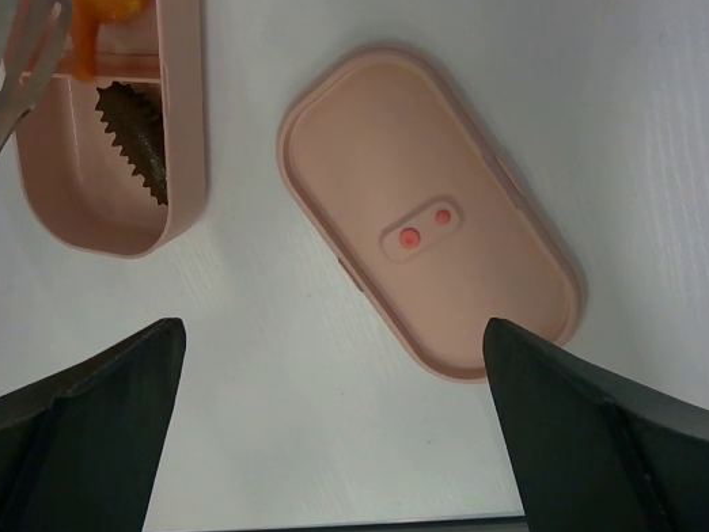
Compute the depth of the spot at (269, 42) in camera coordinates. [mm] 273
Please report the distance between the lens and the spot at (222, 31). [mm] 278
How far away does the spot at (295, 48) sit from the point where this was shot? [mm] 270
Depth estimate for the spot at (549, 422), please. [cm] 10.7
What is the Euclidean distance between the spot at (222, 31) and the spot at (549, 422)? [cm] 25.5
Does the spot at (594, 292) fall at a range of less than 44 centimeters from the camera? Yes
